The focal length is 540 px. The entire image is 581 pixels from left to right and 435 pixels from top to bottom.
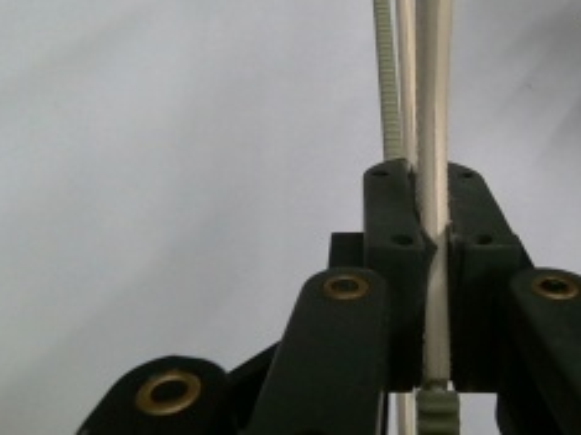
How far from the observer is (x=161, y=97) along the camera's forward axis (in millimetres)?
256

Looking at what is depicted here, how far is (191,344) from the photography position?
217 millimetres

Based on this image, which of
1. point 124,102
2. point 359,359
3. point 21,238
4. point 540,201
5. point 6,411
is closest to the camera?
point 359,359

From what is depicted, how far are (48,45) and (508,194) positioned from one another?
23.1 centimetres

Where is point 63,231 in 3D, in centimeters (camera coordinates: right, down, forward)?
(-8.7, 0.5, 22.6)

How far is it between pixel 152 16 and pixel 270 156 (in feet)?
0.30

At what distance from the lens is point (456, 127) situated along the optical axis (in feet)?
0.92

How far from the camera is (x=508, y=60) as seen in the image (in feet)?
1.01

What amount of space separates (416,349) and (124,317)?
15.7cm

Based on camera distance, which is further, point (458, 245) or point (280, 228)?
point (280, 228)

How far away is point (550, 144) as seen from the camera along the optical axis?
11.38 inches

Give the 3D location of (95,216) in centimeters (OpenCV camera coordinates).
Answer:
(-7.7, -0.1, 23.1)

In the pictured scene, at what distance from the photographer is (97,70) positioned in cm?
25.6

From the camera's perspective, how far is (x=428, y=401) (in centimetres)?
7.9

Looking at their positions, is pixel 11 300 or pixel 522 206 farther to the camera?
pixel 522 206

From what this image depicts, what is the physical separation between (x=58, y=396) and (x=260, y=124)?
138 mm

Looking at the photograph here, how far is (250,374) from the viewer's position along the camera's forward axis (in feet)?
0.24
